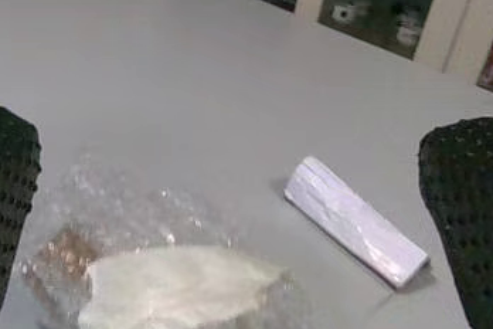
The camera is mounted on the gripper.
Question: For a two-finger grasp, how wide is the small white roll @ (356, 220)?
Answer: 3.0 centimeters

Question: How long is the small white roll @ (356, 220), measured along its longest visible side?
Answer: 9.5 centimeters

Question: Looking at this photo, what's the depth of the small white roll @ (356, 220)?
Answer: 33.7 centimeters

